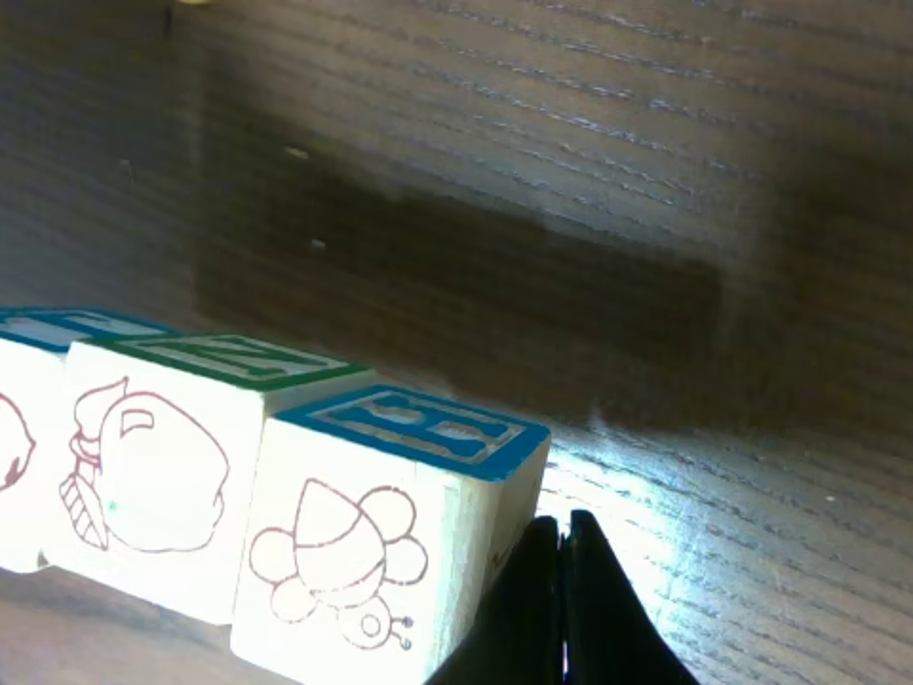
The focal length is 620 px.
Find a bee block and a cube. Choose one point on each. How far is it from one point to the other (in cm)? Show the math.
Bee block: pixel (400, 472), depth ≈ 7.1 cm
Cube: pixel (8, 341), depth ≈ 8.4 cm
Difference across the image ≈ 6.0 cm
Depth difference = 8.4 - 7.1 = 1.3 cm
Distance = sqrt(difference across the image^2 + depth difference^2) = sqrt(6.0^2 + 1.3^2) = 6.1 cm
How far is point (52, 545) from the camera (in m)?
0.084
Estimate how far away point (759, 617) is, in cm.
11.3
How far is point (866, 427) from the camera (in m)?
0.100
